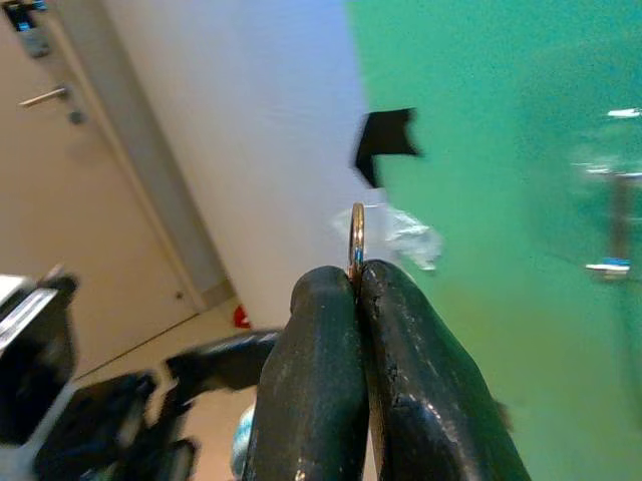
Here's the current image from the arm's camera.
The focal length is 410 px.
Question: Is pixel x=40, y=331 nearer than 8 inches to the camera or not? Reply YES or NO.
Answer: YES

Question: I'm wondering how far pixel x=247, y=334 is from pixel x=251, y=317. [inches] Leave out the unit.
Answer: 21.1

Question: Let me know the depth of pixel x=212, y=349. [inches] Leave out the unit.
Answer: 7.0

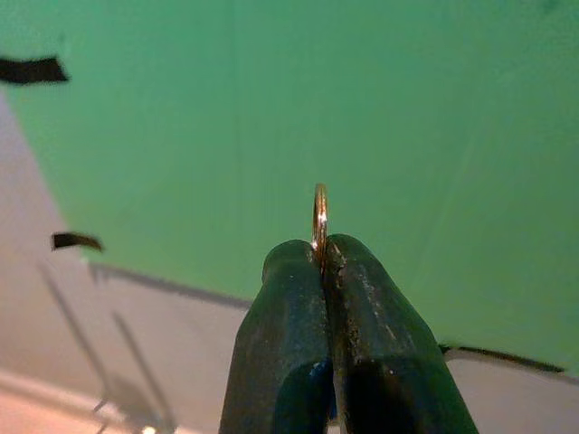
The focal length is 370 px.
Question: Is pixel x=85, y=138 nearer than 20 inches to the camera or not? Reply YES or NO.
Answer: YES

Question: I'm wondering how far pixel x=85, y=138 is from pixel x=249, y=222. [inches] Leave out the unit.
Answer: 5.1

Question: Let me know the depth of pixel x=387, y=94. [inches] Leave out the unit.
Answer: 7.2

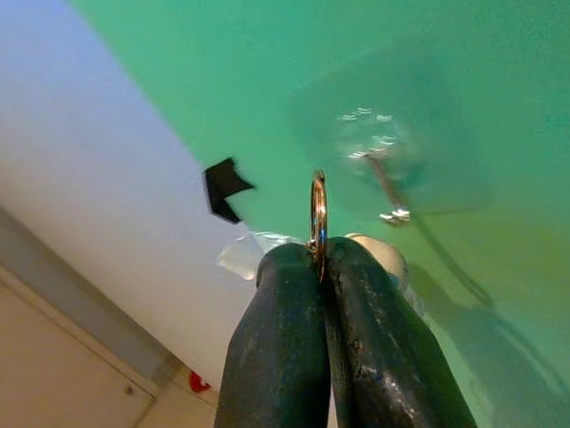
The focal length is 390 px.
Question: Is the hook at pixel x=387, y=185 nearer than 10 inches to the camera or not? Reply YES or NO.
Answer: YES

Question: I'm wondering how far the hook at pixel x=387, y=185 is from pixel x=170, y=64. [inches] Leave out the unit.
Answer: 3.9

Question: Let me know the depth of pixel x=168, y=94. [inches] Leave out the unit.
Answer: 6.7

